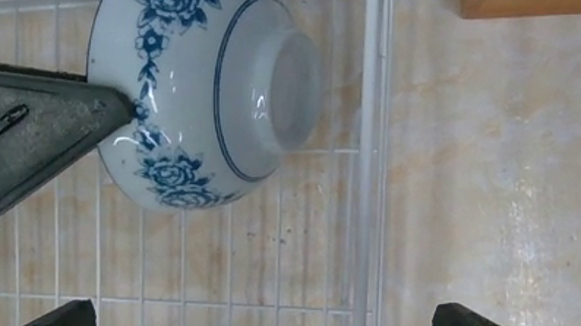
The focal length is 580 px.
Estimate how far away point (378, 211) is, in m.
0.33
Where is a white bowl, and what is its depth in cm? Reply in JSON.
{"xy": [195, 35], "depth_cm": 19.6}
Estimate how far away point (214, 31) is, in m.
0.20
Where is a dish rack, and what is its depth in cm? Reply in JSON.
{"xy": [240, 309], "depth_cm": 36.2}
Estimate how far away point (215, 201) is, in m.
0.22
